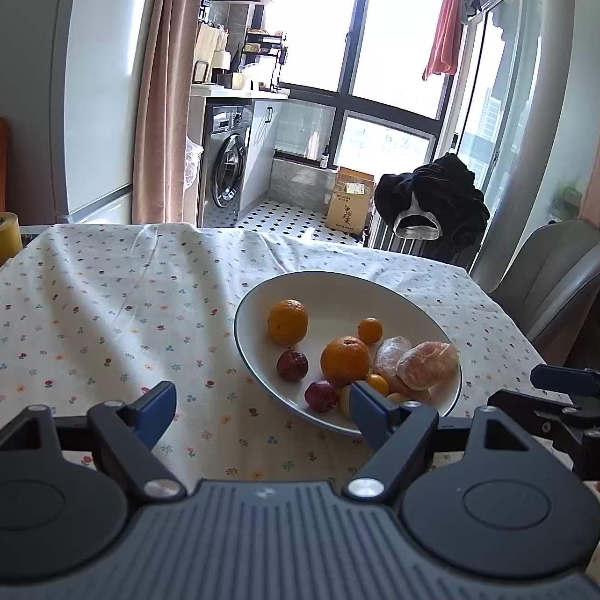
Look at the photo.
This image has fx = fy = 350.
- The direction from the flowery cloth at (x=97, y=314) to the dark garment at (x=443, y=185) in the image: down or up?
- up
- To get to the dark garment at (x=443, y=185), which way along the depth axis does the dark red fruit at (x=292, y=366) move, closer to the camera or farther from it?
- farther
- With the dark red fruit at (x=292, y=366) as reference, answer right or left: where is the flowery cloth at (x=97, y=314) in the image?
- left
